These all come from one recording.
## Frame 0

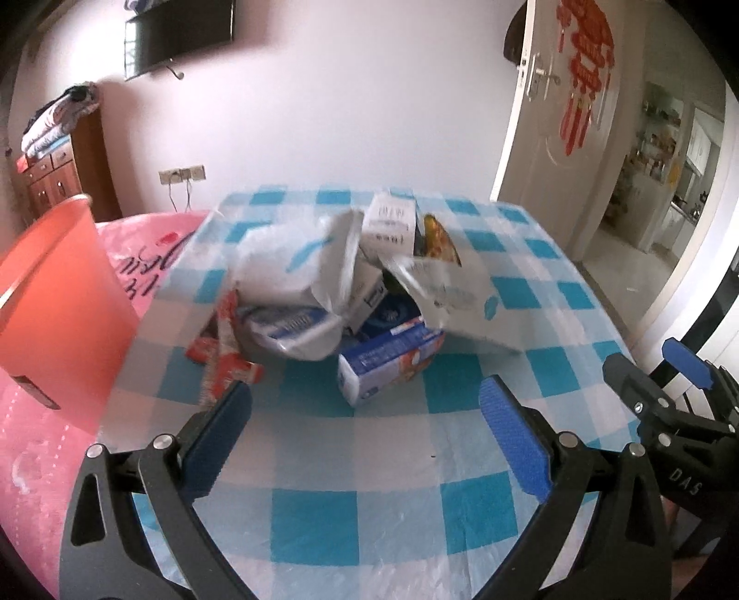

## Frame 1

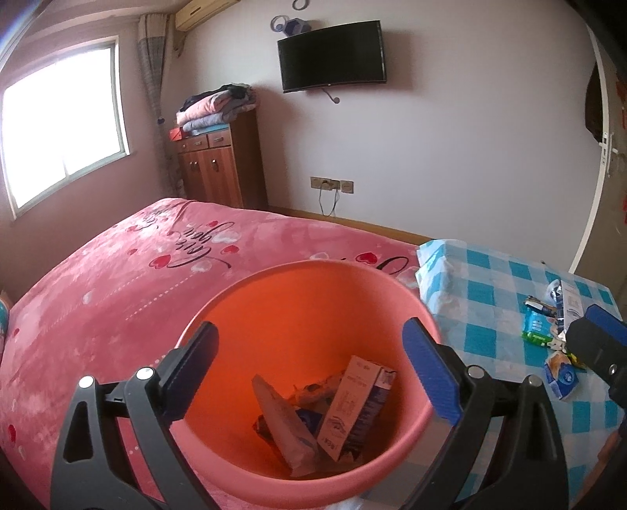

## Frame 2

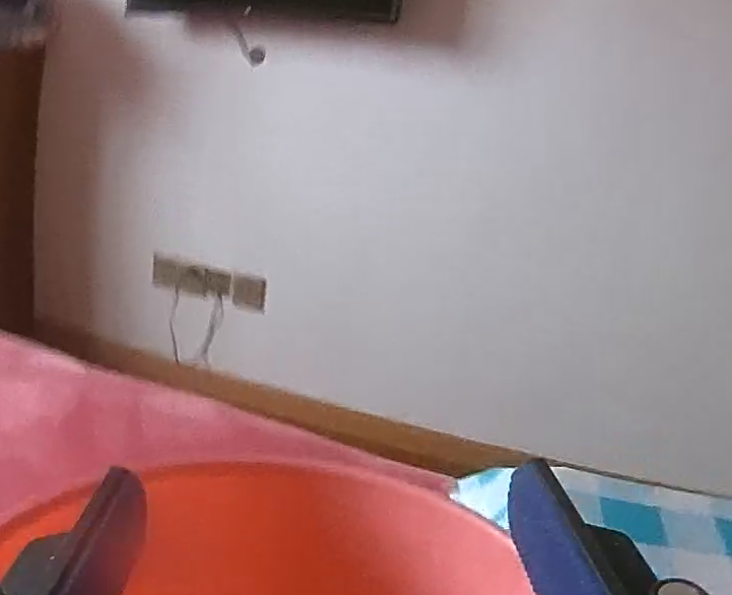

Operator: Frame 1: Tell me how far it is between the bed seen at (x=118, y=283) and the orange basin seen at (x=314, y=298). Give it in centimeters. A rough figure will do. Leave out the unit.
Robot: 76
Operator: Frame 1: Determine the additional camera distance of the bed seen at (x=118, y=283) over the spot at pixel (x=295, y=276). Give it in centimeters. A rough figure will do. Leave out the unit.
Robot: 37
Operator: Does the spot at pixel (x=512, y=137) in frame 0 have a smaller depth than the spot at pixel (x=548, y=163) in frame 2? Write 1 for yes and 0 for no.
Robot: 1
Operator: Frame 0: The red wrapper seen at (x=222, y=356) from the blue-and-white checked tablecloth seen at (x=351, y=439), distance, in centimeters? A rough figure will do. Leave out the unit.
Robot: 11
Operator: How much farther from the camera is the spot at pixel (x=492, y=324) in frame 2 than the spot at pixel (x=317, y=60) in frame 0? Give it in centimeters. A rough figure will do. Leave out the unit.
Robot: 55
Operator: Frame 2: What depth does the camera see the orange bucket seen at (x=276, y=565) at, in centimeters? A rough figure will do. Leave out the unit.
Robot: 23
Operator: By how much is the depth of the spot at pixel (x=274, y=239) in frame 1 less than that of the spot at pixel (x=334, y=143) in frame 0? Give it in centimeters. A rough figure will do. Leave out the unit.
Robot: 54
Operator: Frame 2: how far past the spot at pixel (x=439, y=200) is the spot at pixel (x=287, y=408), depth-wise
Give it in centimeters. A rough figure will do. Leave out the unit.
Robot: 23
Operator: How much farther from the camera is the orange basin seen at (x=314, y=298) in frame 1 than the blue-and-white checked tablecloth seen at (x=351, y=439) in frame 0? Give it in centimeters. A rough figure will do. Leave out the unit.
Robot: 8
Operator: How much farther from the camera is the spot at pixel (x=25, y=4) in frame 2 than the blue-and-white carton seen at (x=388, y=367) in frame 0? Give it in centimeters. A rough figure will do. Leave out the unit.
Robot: 123
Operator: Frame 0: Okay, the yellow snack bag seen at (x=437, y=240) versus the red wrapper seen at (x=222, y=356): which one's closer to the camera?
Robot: red wrapper
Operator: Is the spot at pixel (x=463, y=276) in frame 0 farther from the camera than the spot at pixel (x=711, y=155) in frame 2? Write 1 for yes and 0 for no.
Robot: 0
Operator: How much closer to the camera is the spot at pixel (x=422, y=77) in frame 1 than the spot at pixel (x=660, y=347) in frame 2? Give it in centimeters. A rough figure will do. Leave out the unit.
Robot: 44
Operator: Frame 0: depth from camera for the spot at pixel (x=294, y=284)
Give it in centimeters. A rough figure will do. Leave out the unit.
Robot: 21
